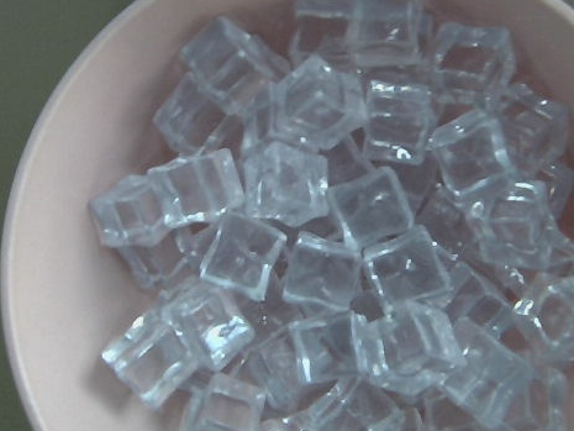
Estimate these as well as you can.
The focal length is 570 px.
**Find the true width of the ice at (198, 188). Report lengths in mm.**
28 millimeters.

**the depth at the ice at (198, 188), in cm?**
19.5 centimeters.

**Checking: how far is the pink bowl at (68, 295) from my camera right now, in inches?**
7.4 inches.

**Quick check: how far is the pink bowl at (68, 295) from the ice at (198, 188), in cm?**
5.5 centimeters.

